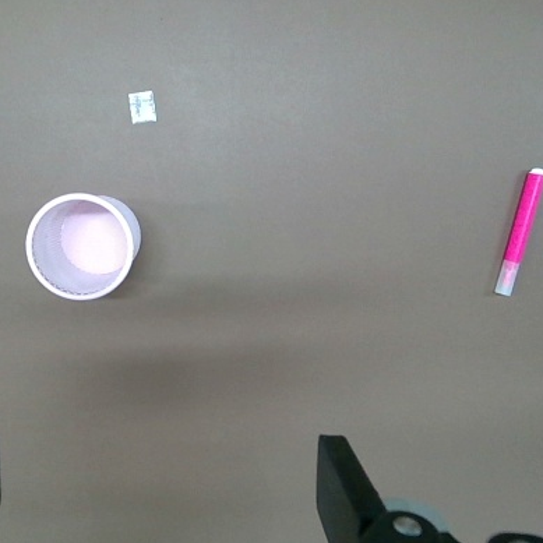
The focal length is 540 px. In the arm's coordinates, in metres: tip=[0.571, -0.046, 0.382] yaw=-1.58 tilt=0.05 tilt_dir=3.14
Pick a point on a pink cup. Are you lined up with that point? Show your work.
Pink cup: pixel (83, 247)
Spot straight below the gripper: (184, 253)
Offset right in the image ≈ -0.096 m
Offset up in the image ≈ 0.011 m
Image right, in the arm's axes = (cos(yaw), sin(yaw)) = (cos(-1.58), sin(-1.58)) = (-0.009, -1.000)
Image up, in the arm's axes = (-sin(yaw), cos(yaw)) = (1.000, -0.009)
Move = offset right × image right + offset up × image up = -0.096 × (-0.009, -1.000) + 0.011 × (1.000, -0.009) = (0.012, 0.096) m
New position = tip + move = (0.571, -0.046) + (0.012, 0.096) = (0.583, 0.050) m
Length of the move = √(0.012² + 0.096²) = 0.097 m
Lined up (within 0.02 m)? 0.097 ≥ 0.02, so no
